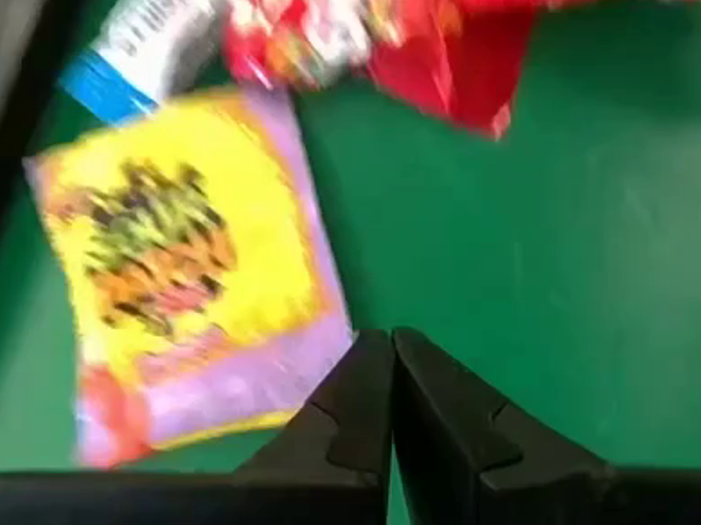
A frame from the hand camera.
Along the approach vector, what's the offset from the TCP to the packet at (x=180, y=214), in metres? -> 0.035 m forward.
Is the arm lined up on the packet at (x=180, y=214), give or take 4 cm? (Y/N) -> N
